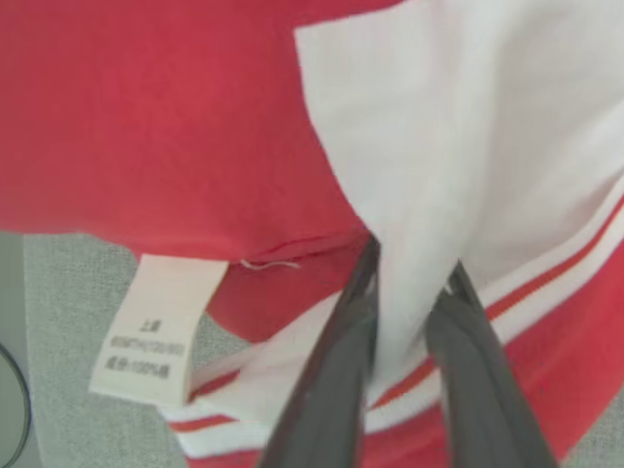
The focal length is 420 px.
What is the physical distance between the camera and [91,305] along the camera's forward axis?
0.19m

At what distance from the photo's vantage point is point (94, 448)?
0.21 metres

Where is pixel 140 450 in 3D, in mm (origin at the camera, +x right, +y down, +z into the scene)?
(-71, 91, 200)

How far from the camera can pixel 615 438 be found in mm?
127

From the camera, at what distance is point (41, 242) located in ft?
0.64

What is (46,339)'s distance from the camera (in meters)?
0.20

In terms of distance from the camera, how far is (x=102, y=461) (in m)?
0.21

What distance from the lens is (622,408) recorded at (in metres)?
0.12

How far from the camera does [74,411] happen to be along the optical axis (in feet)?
0.67

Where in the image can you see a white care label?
(148, 328)
